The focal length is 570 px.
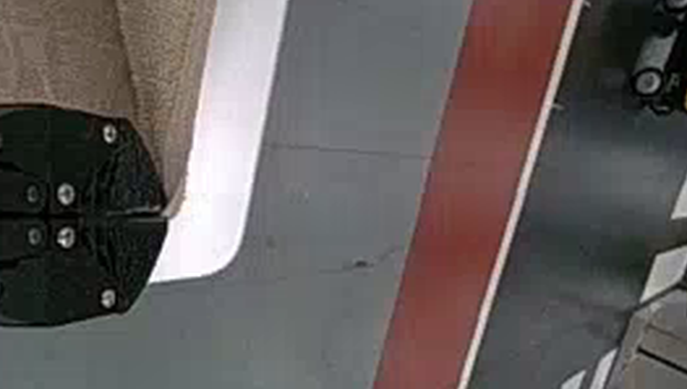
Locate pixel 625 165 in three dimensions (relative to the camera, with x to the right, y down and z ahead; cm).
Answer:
(205.8, -20.8, 409.1)

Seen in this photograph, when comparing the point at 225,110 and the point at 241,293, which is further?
the point at 241,293

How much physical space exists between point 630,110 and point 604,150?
410 mm

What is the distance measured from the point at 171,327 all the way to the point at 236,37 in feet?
4.034

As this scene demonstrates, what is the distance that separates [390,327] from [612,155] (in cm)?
229.1

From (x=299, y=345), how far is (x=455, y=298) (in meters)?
1.045

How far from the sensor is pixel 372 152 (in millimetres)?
1933

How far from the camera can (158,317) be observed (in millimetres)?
1501

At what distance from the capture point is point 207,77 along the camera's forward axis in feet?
1.565

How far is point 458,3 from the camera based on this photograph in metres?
2.029

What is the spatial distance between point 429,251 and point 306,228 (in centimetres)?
78.6

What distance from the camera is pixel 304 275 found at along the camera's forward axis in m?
1.868

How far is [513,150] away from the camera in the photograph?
8.868ft

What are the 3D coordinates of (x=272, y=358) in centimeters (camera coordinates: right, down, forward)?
(-23.5, 55.0, 188.1)

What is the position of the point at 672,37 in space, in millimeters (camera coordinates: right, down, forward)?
(2330, -1110, 3976)

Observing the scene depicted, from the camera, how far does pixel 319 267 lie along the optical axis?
191.5cm

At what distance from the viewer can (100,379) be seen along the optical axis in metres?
1.430

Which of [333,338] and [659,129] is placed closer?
[333,338]

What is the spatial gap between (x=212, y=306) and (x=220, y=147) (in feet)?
3.974

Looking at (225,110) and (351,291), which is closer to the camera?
(225,110)

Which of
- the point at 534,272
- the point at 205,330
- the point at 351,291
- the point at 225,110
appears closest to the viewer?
the point at 225,110

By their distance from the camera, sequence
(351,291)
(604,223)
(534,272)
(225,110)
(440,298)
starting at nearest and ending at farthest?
(225,110) < (351,291) < (440,298) < (534,272) < (604,223)

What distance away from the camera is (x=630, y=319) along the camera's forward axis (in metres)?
5.815
